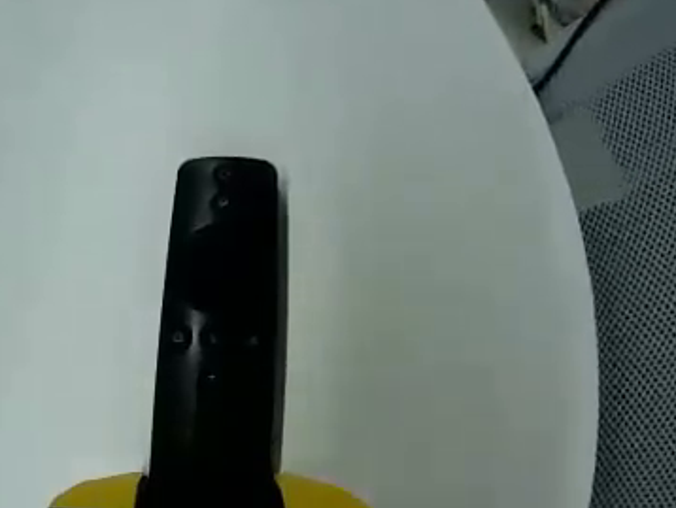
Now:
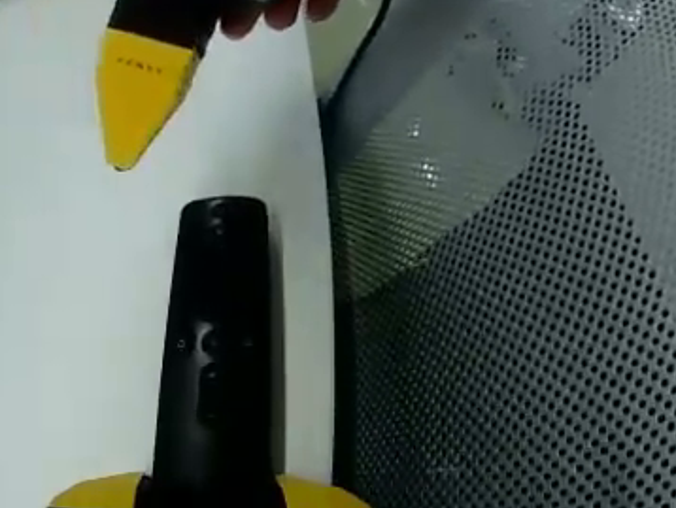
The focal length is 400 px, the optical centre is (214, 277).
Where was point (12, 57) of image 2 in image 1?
out of view
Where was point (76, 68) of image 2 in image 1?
out of view
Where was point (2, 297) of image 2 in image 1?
[310, 307]
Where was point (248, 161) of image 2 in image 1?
[500, 139]
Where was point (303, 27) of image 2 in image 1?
out of view
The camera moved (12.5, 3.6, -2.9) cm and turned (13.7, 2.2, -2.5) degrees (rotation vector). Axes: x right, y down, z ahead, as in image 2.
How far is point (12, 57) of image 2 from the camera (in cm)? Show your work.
Same point in image 1: out of view, so can't triangulate
Depth ≈ 29.5 cm
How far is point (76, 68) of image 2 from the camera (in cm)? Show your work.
Same point in image 1: out of view, so can't triangulate
Depth ≈ 26.9 cm
